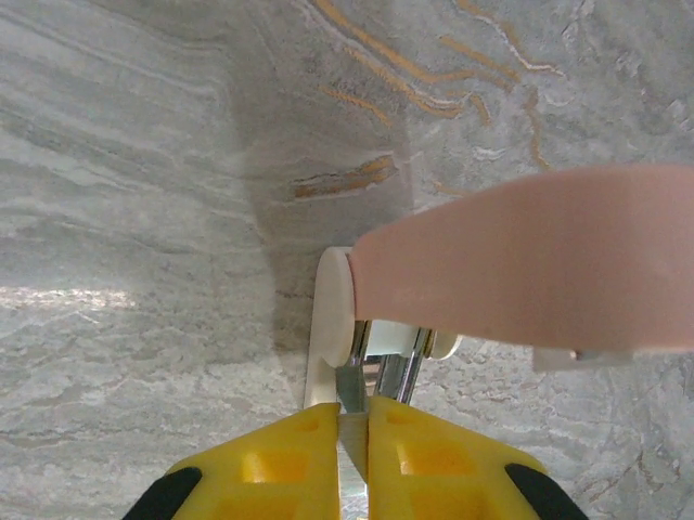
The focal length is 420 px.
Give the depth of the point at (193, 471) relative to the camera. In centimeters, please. 6.3 centimetres
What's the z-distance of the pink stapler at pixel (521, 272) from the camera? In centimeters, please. 4.6 centimetres
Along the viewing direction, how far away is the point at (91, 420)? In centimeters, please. 10.2 centimetres
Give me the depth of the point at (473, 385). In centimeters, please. 13.3 centimetres
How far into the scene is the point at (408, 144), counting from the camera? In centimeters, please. 9.7 centimetres
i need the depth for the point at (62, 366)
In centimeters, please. 9.5 centimetres
